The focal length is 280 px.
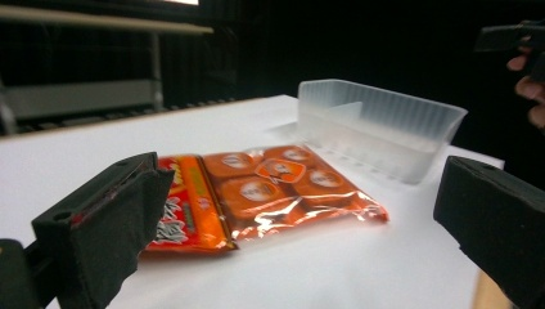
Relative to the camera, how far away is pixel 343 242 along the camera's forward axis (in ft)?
0.855

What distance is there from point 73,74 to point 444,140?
77.01 inches

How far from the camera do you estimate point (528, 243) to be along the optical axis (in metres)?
0.063

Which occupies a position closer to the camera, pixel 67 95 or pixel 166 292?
pixel 166 292

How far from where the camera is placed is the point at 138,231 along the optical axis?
77 mm

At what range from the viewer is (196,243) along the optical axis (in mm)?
219

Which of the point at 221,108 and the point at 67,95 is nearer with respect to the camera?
the point at 221,108

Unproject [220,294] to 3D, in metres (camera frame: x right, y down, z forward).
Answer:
(-0.037, 0.099, 0.197)

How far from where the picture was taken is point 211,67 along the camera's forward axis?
2.595 meters

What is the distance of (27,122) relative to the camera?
1.566 meters

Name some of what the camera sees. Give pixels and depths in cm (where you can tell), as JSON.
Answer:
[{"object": "tray", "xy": [379, 131]}, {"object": "bag", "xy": [257, 193], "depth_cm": 27.7}]

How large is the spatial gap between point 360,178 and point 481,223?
1.034ft

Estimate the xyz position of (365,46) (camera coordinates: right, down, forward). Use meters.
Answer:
(0.410, -0.475, 1.225)

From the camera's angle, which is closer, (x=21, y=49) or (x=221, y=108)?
(x=221, y=108)

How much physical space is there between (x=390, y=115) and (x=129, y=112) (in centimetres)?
213.2

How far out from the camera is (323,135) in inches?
17.61

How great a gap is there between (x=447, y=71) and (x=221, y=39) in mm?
1391

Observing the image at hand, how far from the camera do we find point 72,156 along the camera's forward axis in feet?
1.130
